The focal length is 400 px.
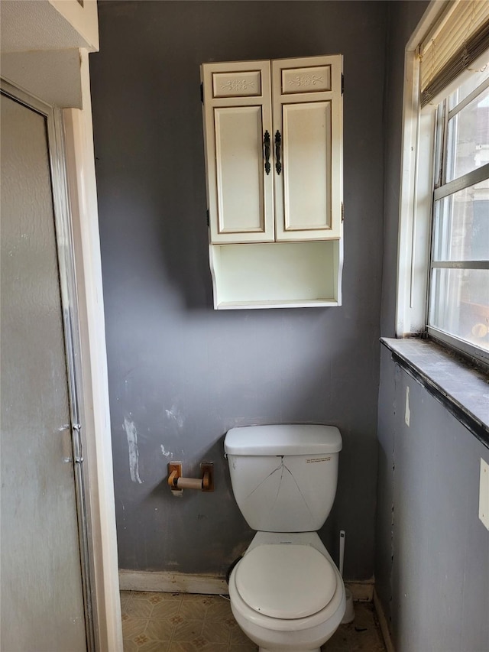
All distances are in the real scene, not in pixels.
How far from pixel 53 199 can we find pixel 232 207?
2.15ft

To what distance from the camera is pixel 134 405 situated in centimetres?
179

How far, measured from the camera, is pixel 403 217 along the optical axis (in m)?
1.41

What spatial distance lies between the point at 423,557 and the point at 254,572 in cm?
58

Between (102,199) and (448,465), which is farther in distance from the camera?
(102,199)

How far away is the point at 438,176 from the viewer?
1.37 m

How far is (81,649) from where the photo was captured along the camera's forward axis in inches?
43.6

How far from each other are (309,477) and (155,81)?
1.69 m

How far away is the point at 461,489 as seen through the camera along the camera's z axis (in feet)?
2.96

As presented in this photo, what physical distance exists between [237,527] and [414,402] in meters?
1.04

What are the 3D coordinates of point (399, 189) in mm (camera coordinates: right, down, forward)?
(549, -483, 1429)

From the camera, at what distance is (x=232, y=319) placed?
170cm

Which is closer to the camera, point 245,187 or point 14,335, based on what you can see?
point 14,335

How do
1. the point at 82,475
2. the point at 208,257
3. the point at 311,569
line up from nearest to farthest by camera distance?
the point at 82,475 < the point at 311,569 < the point at 208,257

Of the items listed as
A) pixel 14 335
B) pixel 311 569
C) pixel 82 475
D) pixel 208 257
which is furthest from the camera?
pixel 208 257

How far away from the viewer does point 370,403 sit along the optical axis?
1.71 m

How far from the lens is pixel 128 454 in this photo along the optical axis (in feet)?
5.98

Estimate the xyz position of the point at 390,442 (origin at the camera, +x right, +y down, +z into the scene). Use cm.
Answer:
(55, 44, 153)

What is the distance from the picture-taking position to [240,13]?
1.53 meters

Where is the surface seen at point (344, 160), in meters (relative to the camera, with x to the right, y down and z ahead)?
(0.39, -0.65, 1.58)

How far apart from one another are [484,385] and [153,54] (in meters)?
1.64

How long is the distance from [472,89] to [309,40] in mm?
692

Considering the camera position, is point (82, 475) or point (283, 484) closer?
point (82, 475)
